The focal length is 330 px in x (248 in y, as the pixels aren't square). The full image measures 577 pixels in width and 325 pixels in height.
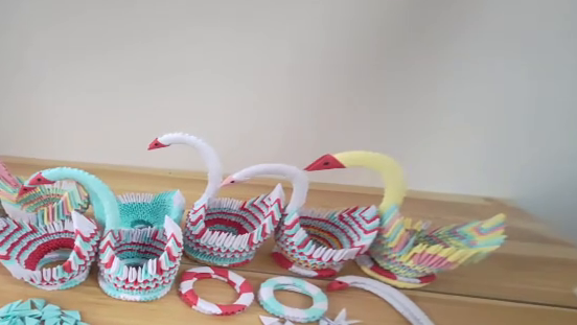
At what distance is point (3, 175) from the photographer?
14.69 inches

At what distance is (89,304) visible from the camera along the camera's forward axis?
1.007ft

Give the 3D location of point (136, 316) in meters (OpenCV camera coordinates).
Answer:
(-0.157, 0.227, 0.315)

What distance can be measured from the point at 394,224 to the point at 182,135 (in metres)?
0.308

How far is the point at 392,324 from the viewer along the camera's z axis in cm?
44.6

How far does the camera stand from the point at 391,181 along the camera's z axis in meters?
0.504

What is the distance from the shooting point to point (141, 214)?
1.560 feet

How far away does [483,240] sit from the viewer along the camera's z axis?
21.19 inches

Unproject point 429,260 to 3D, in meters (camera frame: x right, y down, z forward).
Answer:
(0.173, 0.169, 0.504)

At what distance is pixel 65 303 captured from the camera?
297mm

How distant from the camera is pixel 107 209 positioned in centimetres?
31.4

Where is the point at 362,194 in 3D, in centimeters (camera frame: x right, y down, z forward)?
(12.8, 8.3, 72.5)

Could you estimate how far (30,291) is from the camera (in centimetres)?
30.3
